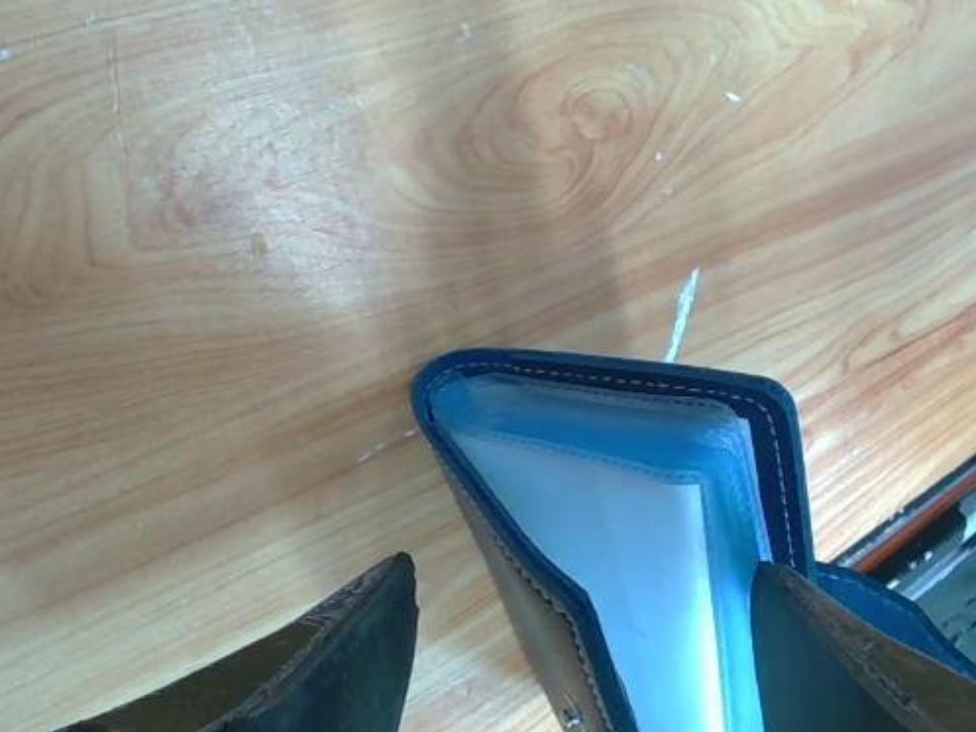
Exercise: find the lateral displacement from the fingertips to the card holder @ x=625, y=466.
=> 0.3 in right
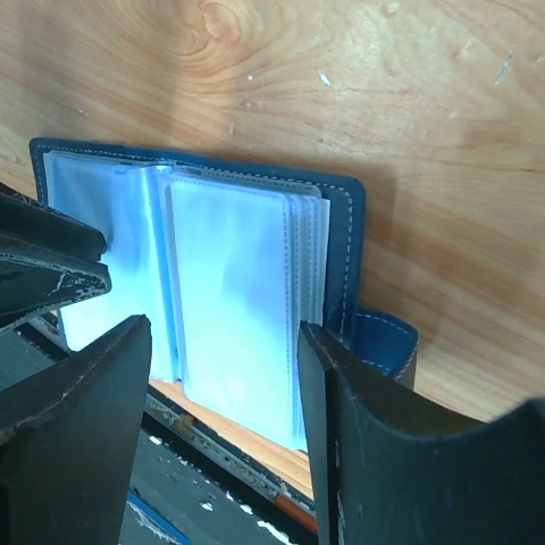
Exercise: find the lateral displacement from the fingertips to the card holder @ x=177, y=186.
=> 0.6 in left
